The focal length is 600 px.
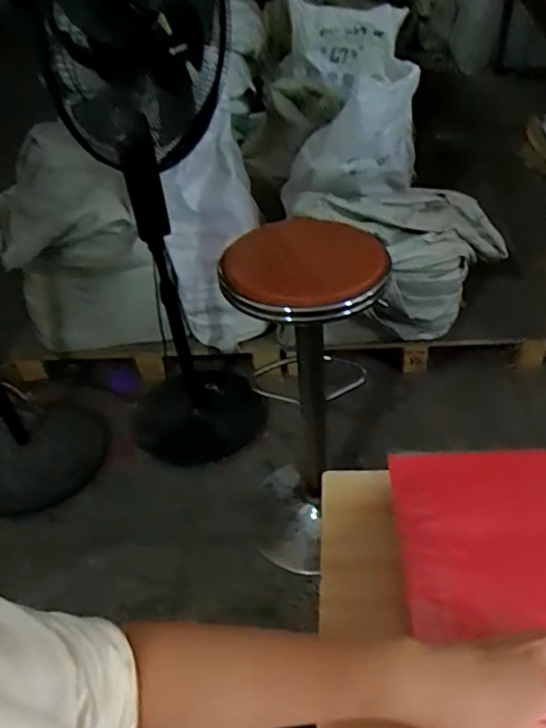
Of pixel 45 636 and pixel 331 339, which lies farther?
pixel 331 339

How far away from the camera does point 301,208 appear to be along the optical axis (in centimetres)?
179.5

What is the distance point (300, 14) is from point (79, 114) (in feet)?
4.938

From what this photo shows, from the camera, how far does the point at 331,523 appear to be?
1.930 ft

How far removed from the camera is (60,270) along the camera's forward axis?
1.947 m

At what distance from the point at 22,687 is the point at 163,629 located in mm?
146

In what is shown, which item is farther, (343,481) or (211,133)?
(211,133)

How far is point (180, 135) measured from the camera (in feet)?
4.421

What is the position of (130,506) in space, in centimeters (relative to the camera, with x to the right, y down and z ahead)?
(-37.6, 38.7, 163.6)

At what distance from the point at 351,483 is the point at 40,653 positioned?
37.6 centimetres

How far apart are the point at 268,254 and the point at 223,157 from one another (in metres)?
0.743

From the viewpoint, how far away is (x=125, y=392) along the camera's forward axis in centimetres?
203.7

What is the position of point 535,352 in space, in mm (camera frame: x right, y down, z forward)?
(873, -35, 1940)

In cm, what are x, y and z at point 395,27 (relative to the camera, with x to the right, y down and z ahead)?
(47.1, -123.8, 239.6)

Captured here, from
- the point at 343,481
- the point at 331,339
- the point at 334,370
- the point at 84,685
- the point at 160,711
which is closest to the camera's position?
the point at 84,685

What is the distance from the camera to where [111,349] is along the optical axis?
6.687 ft

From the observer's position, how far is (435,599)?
483mm

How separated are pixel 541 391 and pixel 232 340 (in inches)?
40.62

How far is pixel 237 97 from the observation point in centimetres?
267.4

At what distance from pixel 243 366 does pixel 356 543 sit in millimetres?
1490

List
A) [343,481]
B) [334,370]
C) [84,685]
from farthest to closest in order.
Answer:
[334,370], [343,481], [84,685]

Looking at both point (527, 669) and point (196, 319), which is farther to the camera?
point (196, 319)

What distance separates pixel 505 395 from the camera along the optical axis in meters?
1.960
